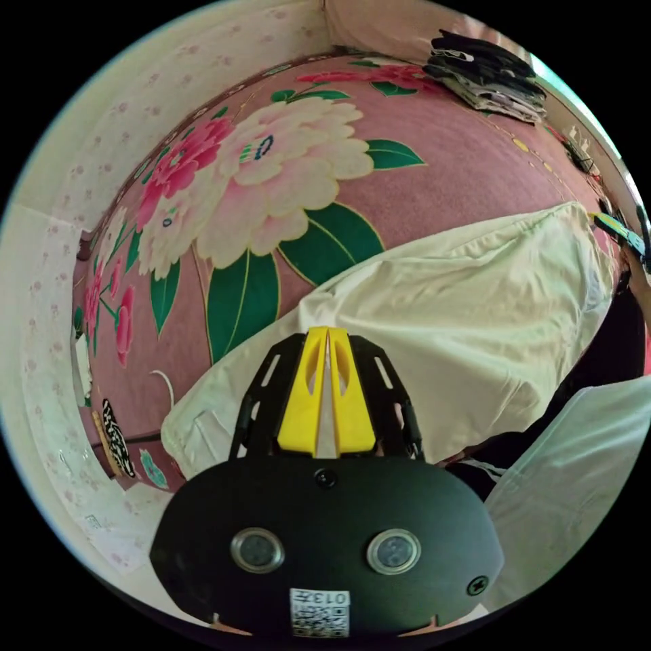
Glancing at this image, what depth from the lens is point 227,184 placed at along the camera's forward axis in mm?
323

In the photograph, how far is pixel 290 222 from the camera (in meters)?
0.27

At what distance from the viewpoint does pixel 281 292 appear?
0.867 ft

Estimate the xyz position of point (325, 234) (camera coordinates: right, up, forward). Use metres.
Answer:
(-0.003, 0.139, 0.257)

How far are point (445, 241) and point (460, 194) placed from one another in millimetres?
122

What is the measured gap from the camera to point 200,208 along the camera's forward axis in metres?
0.34

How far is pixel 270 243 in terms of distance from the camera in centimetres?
27.7

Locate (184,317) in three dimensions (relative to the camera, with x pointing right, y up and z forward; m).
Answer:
(-0.277, 0.027, 0.308)

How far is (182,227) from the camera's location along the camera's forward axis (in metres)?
0.34

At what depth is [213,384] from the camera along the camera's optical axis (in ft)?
0.82

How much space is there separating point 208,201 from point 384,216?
15.47 inches

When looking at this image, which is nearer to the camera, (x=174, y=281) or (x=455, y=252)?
(x=455, y=252)

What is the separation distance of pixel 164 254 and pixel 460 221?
2.055 feet

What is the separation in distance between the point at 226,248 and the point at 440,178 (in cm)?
39.4

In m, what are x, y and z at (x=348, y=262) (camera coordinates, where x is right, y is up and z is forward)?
(0.028, 0.092, 0.247)

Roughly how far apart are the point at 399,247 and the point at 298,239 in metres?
0.15

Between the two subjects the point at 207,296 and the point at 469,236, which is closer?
the point at 469,236

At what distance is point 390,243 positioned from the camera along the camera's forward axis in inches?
9.34

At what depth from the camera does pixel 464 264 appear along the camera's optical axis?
20.3 cm

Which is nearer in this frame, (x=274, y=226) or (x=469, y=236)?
(x=469, y=236)

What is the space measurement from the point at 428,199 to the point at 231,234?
0.34 m
